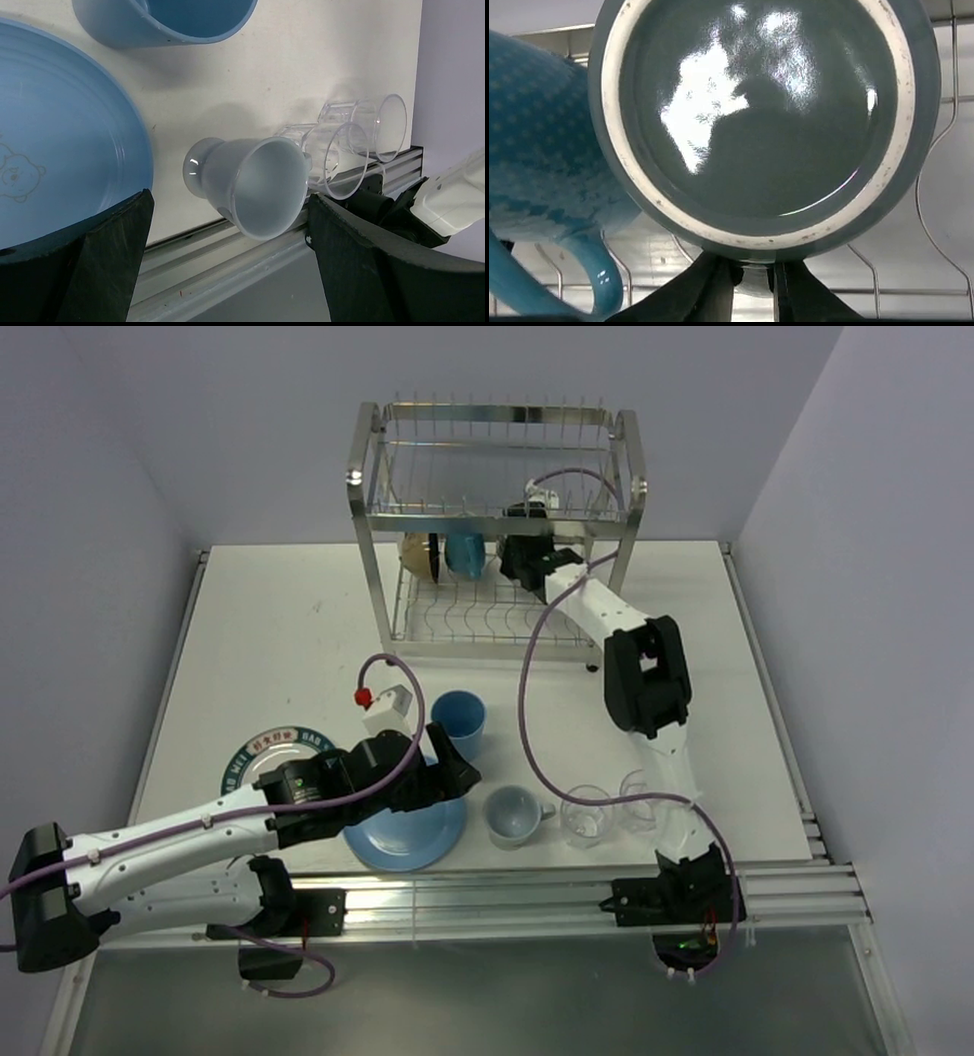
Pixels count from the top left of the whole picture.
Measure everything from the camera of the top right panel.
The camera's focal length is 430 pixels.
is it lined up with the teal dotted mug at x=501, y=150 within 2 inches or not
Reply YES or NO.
NO

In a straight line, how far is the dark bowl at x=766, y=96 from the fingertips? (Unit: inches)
about 2.5 inches

